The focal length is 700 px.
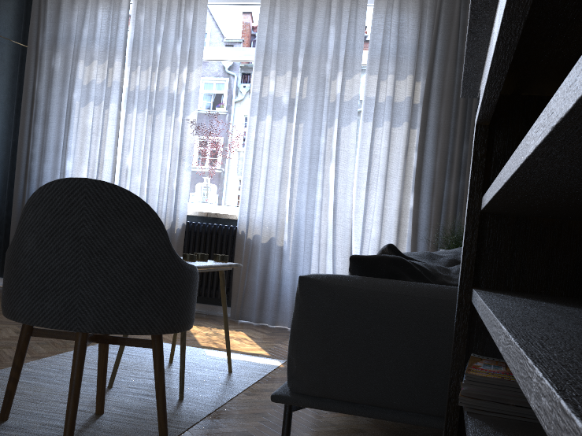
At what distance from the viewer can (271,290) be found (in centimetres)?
542

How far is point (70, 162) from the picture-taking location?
19.3ft

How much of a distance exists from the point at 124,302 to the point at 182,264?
0.23 meters

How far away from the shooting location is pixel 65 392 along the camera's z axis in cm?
268

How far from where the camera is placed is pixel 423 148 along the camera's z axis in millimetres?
5196

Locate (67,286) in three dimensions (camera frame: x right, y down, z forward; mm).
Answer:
(-660, 201, 2025)

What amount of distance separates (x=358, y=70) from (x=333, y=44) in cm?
28

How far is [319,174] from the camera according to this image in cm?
537

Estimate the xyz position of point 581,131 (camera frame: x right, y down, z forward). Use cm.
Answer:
(25, -7, 61)

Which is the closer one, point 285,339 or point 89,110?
point 285,339

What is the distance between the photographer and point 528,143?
80cm

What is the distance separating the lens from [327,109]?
5.38 metres

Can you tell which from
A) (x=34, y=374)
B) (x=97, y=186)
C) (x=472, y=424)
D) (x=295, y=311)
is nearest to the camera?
(x=472, y=424)

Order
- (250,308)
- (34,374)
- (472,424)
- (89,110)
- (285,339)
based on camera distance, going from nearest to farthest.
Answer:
(472,424) < (34,374) < (285,339) < (250,308) < (89,110)

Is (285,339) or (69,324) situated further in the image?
(285,339)

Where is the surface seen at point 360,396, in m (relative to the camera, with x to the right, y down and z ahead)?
(0.20, 0.52, 2.03)

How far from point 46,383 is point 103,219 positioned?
1.12 meters

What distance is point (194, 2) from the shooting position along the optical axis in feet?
18.7

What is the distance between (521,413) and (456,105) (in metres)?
4.01

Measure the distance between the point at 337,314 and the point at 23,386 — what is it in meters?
1.43

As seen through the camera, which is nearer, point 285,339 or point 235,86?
point 285,339

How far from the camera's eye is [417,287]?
6.78 feet

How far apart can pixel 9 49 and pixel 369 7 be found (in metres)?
3.12
